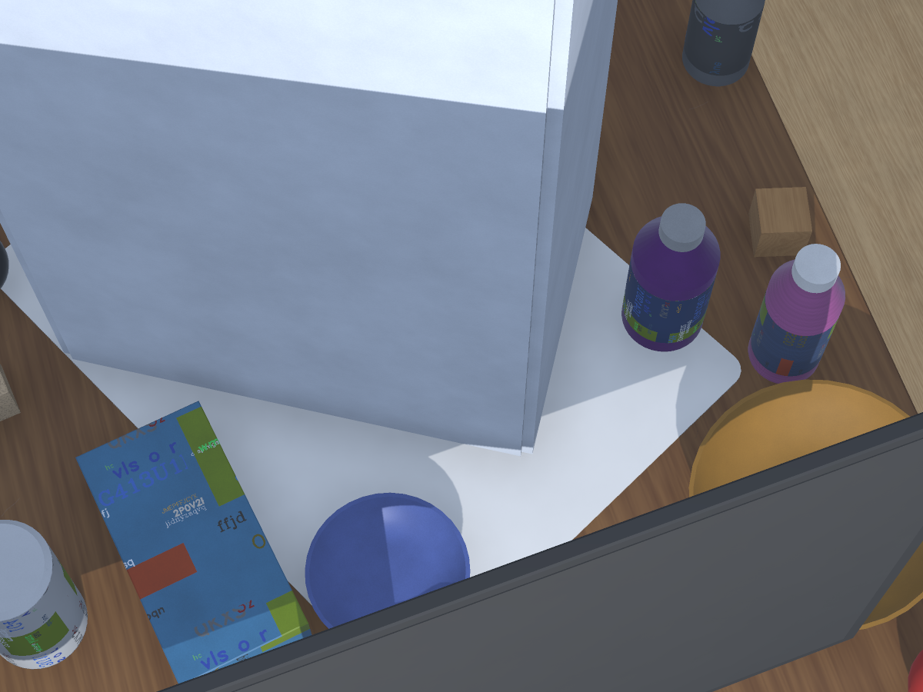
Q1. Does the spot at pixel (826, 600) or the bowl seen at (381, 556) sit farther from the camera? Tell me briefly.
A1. The bowl seen at (381, 556), it's more distant.

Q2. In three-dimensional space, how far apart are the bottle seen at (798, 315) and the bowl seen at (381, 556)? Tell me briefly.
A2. Around 0.3 meters, point to point.

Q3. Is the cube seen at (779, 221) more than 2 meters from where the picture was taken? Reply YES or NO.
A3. NO

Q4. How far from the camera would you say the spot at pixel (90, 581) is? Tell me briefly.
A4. Depth: 1.2 meters.

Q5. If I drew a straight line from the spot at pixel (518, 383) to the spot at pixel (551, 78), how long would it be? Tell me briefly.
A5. Somewhere around 0.3 meters.

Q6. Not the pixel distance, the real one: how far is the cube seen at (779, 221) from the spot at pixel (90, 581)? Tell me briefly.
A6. ~0.6 meters

